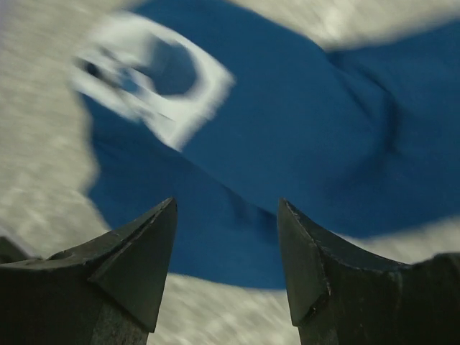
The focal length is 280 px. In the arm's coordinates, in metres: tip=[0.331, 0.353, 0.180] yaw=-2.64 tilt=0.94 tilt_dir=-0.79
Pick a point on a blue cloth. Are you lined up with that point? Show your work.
Blue cloth: at (346, 133)
Where the gripper would land, going straight down: (283, 191)
Offset right in the picture ~ 0.059 m
Offset up in the picture ~ 0.056 m
Picture right, in the arm's axes = (cos(yaw), sin(yaw)) = (cos(-2.64), sin(-2.64)) = (-0.877, -0.481)
Picture up, in the arm's axes = (-sin(yaw), cos(yaw)) = (0.481, -0.877)
Move = offset right * picture right + offset up * picture up = 0.059 * (-0.877, -0.481) + 0.056 * (0.481, -0.877) = (-0.025, -0.077) m
New position = tip + move = (0.331, 0.353) + (-0.025, -0.077) = (0.306, 0.276) m
Distance to move = sqrt((-0.025)**2 + (-0.077)**2) = 0.081 m
Lined up (within 0.02 m)? 0.081 >= 0.02, so no
